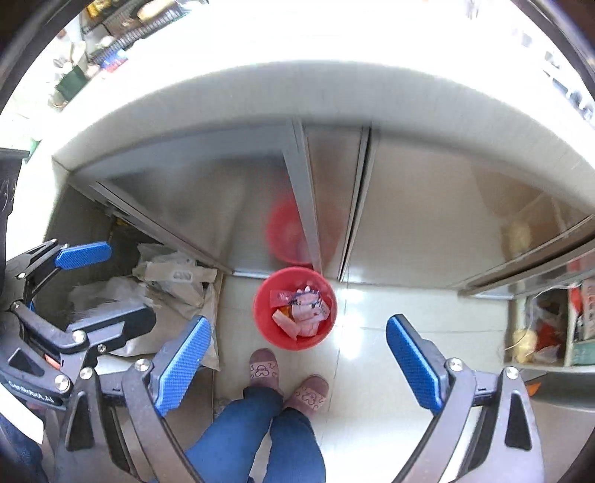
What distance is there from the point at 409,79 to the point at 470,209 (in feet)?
0.568

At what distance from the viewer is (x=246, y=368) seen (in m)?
0.752

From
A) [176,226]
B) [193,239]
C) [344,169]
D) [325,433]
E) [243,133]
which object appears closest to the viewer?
[243,133]

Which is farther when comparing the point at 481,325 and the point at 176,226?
the point at 481,325

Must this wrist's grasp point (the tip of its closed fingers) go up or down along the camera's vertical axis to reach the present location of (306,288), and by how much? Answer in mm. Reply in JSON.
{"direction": "down", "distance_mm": 70}

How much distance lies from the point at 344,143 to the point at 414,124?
1.91 inches

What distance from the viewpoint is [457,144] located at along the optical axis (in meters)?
0.102

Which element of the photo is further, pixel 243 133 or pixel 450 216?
pixel 450 216

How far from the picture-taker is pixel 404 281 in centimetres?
66.2

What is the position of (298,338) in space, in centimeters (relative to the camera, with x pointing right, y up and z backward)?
(-0.1, -25.8, -65.8)

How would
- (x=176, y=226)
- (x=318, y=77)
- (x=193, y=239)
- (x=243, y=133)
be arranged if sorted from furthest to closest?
(x=193, y=239)
(x=176, y=226)
(x=243, y=133)
(x=318, y=77)

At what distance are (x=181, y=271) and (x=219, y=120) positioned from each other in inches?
21.99

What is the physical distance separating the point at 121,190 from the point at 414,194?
340 millimetres

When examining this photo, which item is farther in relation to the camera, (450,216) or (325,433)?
(325,433)

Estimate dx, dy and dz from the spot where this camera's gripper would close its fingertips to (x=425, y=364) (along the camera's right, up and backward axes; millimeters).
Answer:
(39, 1, 71)

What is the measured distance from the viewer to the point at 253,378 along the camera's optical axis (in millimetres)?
692

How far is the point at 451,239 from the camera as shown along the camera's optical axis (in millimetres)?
282

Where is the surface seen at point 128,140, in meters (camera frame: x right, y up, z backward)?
(-0.133, 0.088, -0.124)

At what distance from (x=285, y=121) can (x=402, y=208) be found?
0.160 metres

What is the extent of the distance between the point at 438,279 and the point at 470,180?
21.55 inches

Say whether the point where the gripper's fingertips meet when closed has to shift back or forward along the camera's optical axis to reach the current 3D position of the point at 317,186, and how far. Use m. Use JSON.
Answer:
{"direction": "forward", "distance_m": 0.073}

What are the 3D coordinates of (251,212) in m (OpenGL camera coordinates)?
(-0.062, 0.052, -0.288)

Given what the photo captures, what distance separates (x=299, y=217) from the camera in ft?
0.913

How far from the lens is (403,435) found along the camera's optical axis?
591mm

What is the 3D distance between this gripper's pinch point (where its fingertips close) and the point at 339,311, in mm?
682

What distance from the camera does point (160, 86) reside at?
8.7 cm

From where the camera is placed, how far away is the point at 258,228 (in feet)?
1.153
